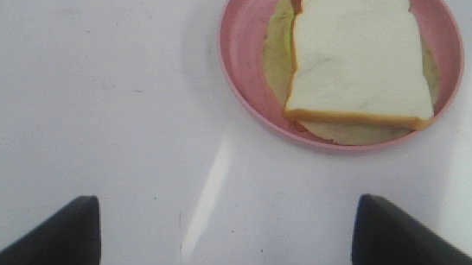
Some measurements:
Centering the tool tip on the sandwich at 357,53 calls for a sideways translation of 10.6 cm right.
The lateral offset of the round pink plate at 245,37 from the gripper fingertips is 2.2 cm right.
